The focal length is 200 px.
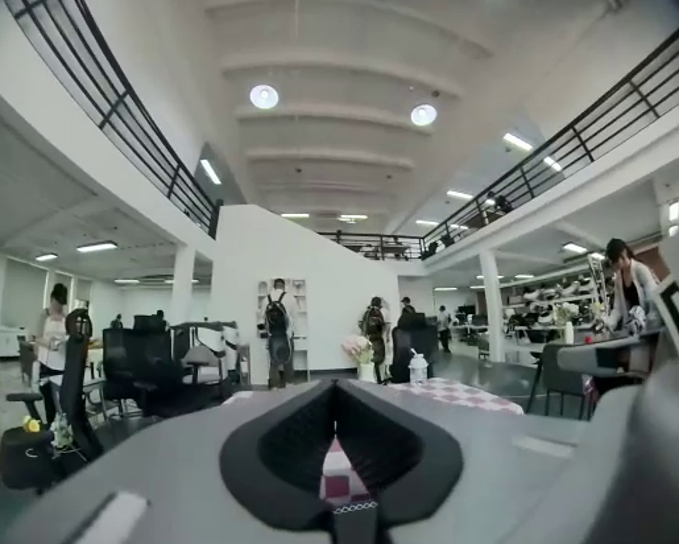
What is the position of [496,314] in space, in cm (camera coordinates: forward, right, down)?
(336.8, 318.6, 82.4)

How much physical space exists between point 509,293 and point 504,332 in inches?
31.66

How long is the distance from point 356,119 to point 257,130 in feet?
8.34

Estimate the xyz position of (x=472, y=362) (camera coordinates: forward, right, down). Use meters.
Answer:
(3.608, 2.919, 1.931)

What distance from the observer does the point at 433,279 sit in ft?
19.75

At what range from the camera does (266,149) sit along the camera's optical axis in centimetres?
500.1

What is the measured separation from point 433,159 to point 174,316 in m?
7.30

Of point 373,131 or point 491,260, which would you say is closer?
point 491,260

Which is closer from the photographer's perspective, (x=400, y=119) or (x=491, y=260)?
(x=491, y=260)

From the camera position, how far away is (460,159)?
174.37 inches

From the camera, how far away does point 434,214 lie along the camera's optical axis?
253.27 inches

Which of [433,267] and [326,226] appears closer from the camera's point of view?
[433,267]

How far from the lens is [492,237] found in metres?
3.56

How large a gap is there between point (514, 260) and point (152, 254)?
28.010 feet

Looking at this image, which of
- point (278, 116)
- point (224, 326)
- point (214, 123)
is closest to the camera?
point (224, 326)

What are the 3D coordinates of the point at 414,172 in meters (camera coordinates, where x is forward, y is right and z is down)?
(5.981, 2.449, -3.284)

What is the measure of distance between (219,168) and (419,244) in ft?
20.06

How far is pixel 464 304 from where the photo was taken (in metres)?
5.64

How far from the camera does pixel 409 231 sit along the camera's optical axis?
21.696 ft

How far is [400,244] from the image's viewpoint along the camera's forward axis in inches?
241.36

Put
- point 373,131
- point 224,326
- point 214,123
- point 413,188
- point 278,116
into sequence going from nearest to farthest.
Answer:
point 224,326 → point 214,123 → point 278,116 → point 373,131 → point 413,188

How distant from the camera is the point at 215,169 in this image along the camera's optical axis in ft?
13.58

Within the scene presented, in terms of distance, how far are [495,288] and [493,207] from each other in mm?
1768
